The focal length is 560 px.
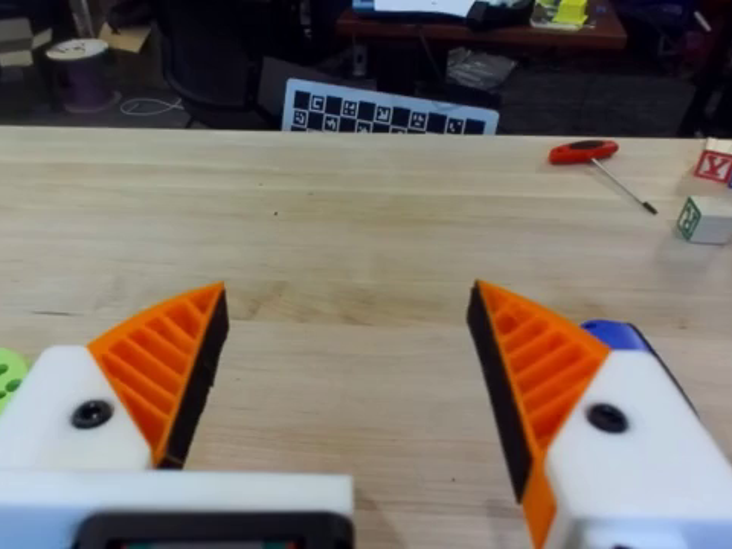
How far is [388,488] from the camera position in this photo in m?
0.309

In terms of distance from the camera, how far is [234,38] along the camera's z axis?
162.4cm

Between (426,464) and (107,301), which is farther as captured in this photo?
(107,301)

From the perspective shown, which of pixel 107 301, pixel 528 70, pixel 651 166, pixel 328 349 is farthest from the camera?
pixel 528 70

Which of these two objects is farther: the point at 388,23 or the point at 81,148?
the point at 388,23

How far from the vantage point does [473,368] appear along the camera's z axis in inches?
14.89

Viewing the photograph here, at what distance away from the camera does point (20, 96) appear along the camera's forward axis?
9.228 feet

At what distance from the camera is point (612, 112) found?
2.772 meters

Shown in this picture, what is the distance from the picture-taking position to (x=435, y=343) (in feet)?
1.294

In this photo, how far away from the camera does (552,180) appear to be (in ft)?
1.872

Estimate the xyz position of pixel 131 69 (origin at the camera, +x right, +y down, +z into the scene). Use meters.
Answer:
(-1.328, -1.165, 3.076)

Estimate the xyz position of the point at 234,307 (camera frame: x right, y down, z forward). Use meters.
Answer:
(-0.099, 0.025, 0.415)

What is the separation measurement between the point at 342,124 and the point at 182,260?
1.222 meters

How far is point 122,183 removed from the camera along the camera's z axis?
0.549 meters

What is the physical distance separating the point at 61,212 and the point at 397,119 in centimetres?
116.0

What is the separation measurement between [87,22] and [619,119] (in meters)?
2.886

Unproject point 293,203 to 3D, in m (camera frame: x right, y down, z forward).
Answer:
(-0.069, -0.068, 0.528)

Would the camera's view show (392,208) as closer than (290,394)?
No

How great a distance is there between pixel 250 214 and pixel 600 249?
308 mm

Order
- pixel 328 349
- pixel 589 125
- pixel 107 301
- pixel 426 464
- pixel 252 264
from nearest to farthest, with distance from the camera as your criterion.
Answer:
pixel 426 464 < pixel 328 349 < pixel 107 301 < pixel 252 264 < pixel 589 125

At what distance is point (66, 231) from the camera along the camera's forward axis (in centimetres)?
48.6

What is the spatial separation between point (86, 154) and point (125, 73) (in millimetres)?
2870

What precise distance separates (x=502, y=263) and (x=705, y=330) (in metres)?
0.148
